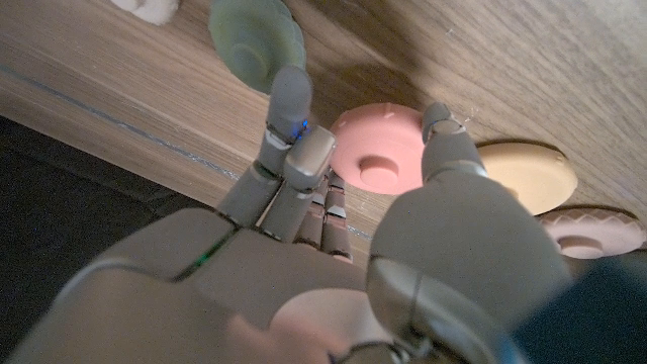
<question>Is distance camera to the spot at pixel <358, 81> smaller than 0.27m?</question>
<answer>yes</answer>
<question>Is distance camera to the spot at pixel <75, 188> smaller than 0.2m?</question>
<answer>no</answer>
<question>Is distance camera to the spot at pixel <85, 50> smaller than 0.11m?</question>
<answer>no</answer>
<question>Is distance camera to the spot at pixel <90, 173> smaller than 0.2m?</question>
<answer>no</answer>
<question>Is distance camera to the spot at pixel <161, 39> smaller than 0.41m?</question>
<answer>yes</answer>
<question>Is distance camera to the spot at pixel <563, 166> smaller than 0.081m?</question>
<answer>no</answer>
